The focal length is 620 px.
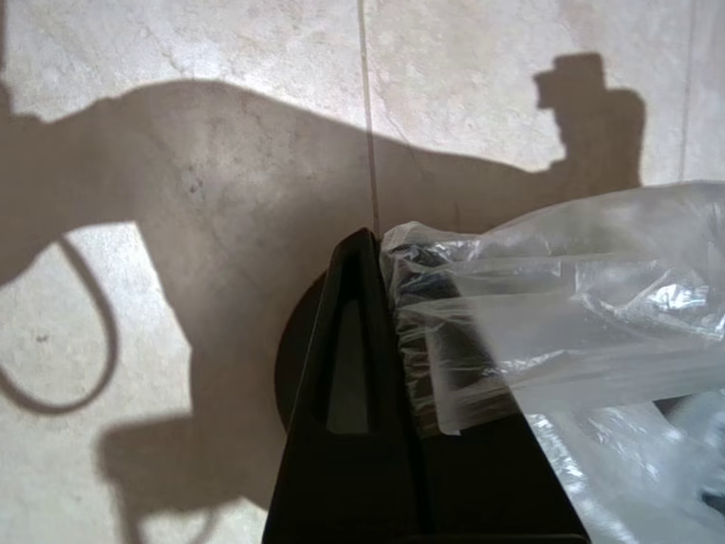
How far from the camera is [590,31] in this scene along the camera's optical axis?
19.40 inches

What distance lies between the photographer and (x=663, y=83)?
53.3 centimetres

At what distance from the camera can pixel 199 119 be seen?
15.48 inches

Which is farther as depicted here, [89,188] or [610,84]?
[610,84]

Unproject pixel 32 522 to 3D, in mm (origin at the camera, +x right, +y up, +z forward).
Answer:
(-220, -167, 394)

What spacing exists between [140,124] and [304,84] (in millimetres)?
111

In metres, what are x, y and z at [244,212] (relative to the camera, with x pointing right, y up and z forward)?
(-0.083, 0.041, 0.418)

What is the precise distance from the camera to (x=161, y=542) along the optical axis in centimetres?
43.7

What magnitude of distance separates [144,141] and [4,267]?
114 mm

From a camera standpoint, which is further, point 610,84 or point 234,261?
point 610,84

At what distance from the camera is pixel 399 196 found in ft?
1.518

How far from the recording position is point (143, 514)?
42.7 centimetres

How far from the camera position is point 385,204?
0.460 m

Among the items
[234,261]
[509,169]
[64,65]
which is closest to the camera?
[64,65]

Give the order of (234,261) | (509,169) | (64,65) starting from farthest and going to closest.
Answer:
1. (509,169)
2. (234,261)
3. (64,65)

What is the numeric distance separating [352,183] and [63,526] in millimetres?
308

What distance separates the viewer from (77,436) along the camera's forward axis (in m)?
0.397

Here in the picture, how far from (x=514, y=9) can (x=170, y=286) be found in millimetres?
318

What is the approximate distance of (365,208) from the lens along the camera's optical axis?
45.5 cm

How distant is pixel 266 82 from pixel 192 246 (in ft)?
0.391

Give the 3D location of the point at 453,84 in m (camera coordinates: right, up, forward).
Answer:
(0.063, 0.137, 0.458)

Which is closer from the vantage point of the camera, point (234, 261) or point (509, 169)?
point (234, 261)

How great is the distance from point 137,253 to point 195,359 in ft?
0.277
